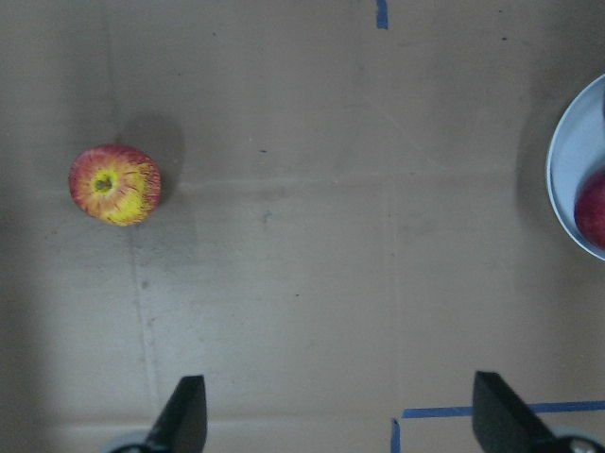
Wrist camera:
From the camera's view, which side of the apple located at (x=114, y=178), left or right, is nearer to the gripper?
=> right
Which side border of the image, left or right, has more space between it and the apple?
=> right
